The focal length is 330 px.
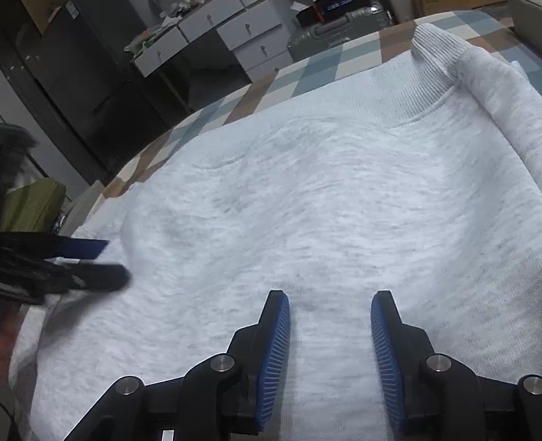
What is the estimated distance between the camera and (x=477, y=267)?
0.098m

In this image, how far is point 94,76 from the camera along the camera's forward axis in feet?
5.601

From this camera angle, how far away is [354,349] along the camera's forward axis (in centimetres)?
11.0

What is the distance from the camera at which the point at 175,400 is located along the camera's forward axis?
75 millimetres

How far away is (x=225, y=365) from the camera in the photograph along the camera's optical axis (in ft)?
0.270

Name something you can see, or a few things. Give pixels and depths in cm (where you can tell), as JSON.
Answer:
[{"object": "sweatshirt", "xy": [347, 206], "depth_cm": 14.9}, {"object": "ribbed cuff", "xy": [432, 48]}]

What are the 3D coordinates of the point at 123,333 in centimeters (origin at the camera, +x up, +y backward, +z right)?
(-6.6, -17.3, -9.0)

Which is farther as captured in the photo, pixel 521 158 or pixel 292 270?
pixel 292 270

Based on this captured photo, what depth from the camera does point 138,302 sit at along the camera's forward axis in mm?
185

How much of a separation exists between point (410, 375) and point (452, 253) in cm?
5.9

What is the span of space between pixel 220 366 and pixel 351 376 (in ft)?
0.158

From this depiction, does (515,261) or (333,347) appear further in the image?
(333,347)

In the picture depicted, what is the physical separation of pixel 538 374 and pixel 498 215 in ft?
0.201

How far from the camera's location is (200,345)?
0.146 m

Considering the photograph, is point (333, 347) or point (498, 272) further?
point (333, 347)

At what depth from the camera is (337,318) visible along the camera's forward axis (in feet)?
0.400

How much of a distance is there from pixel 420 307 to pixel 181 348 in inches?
4.47

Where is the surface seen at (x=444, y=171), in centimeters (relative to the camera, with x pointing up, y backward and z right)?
(2.3, -13.9, 8.2)
